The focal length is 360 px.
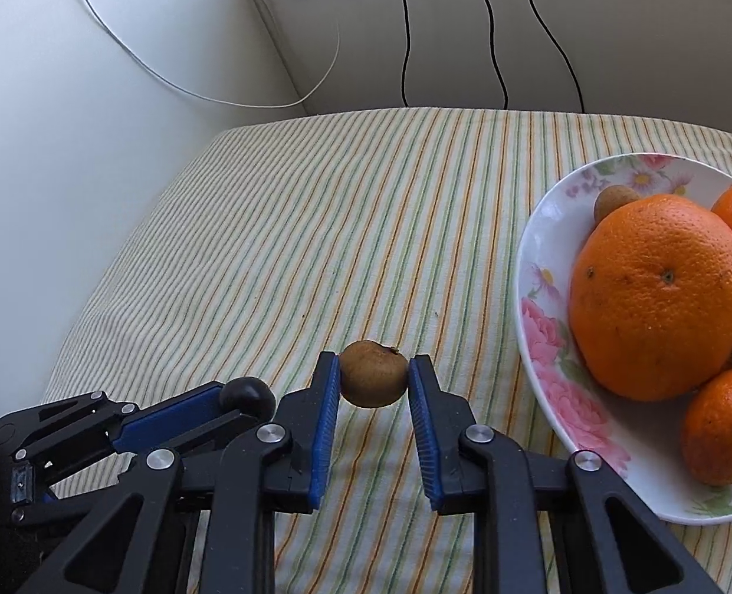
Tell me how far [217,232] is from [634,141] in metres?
0.326

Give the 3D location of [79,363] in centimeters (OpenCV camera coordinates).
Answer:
(-24.9, 6.3, 24.1)

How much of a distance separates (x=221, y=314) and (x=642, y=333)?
0.218 metres

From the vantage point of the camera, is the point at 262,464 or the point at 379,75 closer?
the point at 262,464

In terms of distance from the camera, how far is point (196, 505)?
6.5cm

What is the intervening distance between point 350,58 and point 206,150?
224 millimetres

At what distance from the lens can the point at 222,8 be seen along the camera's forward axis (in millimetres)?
339

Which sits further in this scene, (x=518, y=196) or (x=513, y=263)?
(x=518, y=196)

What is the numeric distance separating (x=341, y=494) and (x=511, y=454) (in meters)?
0.090

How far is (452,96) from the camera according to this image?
399 mm

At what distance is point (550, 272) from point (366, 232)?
11.4 cm

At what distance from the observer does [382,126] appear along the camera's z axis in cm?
27.9

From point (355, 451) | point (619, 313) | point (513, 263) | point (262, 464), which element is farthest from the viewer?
point (513, 263)

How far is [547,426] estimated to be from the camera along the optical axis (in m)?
0.126

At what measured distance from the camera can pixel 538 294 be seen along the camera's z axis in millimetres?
131

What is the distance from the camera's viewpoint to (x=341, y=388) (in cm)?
11.9

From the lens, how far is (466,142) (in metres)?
0.238

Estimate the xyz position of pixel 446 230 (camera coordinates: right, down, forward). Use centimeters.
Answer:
(4.5, -3.7, 20.0)

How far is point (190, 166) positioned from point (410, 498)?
0.392 meters

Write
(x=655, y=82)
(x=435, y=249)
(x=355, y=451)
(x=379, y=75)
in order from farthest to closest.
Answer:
(x=379, y=75), (x=655, y=82), (x=435, y=249), (x=355, y=451)

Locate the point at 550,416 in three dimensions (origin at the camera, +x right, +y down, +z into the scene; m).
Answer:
(0.058, 0.039, 0.100)

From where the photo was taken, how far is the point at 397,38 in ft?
1.170

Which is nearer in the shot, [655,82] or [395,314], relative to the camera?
[395,314]
